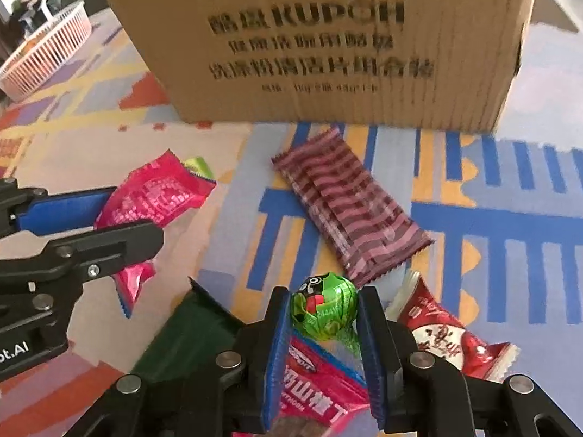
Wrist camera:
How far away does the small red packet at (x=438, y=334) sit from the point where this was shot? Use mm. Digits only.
125
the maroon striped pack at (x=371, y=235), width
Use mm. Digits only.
40
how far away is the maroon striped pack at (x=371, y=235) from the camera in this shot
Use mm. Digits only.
167
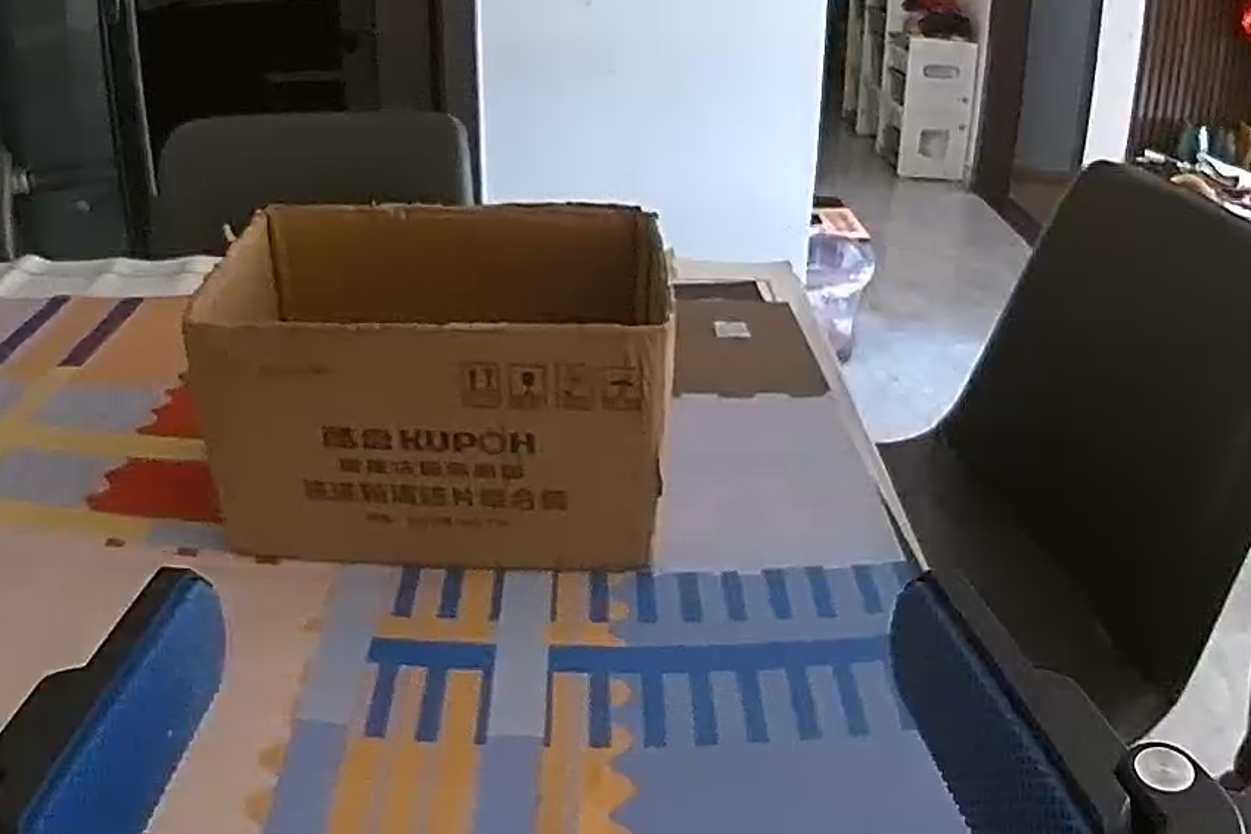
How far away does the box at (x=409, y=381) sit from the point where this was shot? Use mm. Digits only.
411
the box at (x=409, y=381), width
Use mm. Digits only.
230
